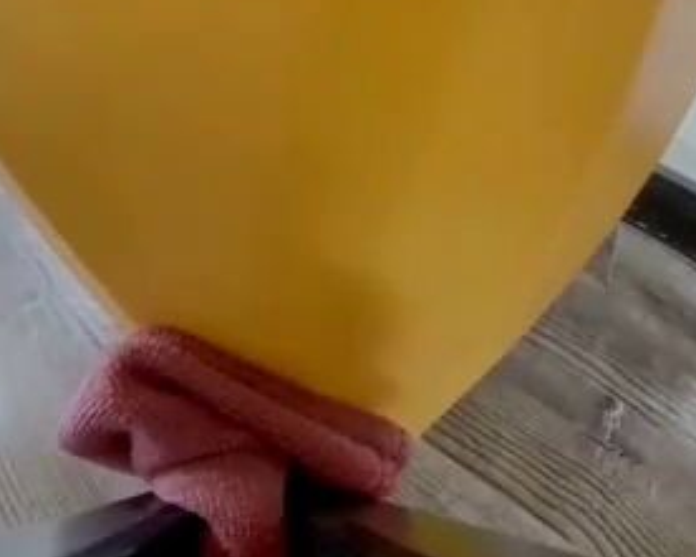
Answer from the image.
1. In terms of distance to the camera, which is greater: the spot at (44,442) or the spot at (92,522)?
the spot at (44,442)
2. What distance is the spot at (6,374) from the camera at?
0.190m
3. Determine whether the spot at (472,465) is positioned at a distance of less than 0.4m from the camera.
yes
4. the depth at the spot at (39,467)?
0.153m
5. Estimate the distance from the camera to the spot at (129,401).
0.083m
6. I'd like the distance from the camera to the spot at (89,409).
0.081m
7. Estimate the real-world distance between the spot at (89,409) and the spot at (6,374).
0.200m
